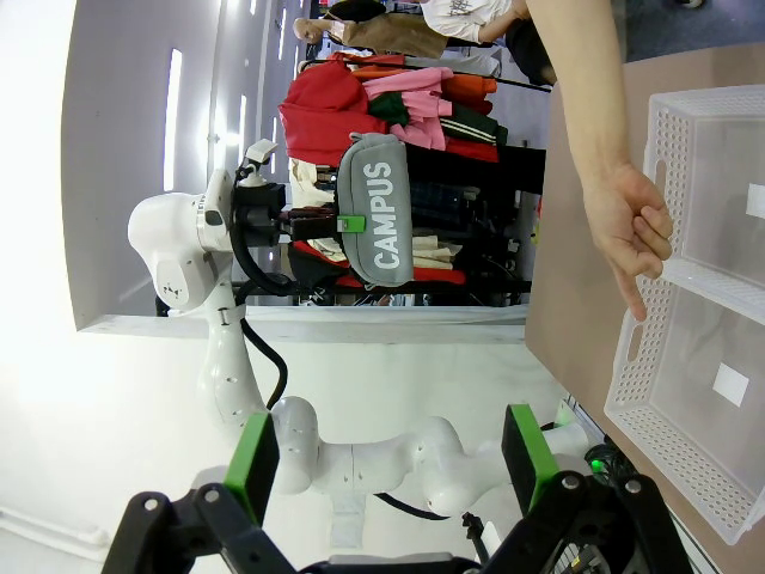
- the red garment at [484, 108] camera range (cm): 175.7
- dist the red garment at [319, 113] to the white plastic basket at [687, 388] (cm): 154.1
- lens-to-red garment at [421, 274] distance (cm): 199.8
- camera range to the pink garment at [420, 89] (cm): 157.0
